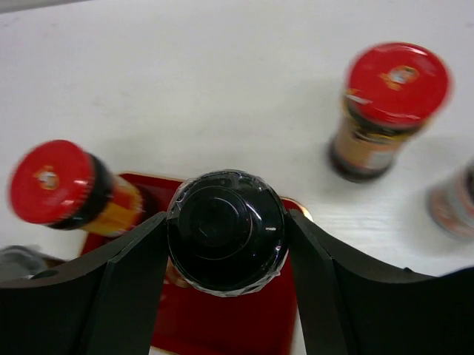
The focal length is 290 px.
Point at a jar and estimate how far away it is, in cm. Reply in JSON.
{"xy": [397, 85], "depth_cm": 19.1}
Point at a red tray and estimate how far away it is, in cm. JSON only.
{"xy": [198, 323], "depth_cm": 28.8}
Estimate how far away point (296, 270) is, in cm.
12.6
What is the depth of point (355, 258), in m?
0.083
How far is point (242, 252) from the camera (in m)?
0.125
